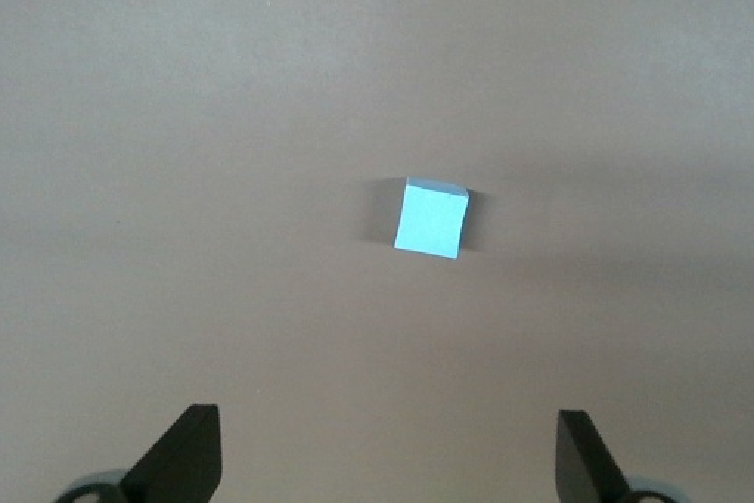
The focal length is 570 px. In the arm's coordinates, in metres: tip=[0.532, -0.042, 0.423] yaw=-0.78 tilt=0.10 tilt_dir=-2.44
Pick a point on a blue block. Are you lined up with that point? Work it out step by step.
Blue block: at (436, 205)
Where the gripper would land: (417, 219)
Offset right in the picture ≈ 0.017 m
Offset up in the picture ≈ 0.013 m
Picture right, in the arm's axes = (cos(yaw), sin(yaw)) = (cos(-0.78), sin(-0.78)) = (0.711, -0.703)
Picture up, in the arm's axes = (-sin(yaw), cos(yaw)) = (0.703, 0.711)
Move = offset right × picture right + offset up × picture up = 0.017 × (0.711, -0.703) + 0.013 × (0.703, 0.711) = (0.021, -0.003) m
New position = tip + move = (0.532, -0.042) + (0.021, -0.003) = (0.553, -0.045) m
Length of the move = √(0.021² + (-0.003)²) = 0.021 m
Lined up (within 0.02 m)? 0.021 ≥ 0.02, so no
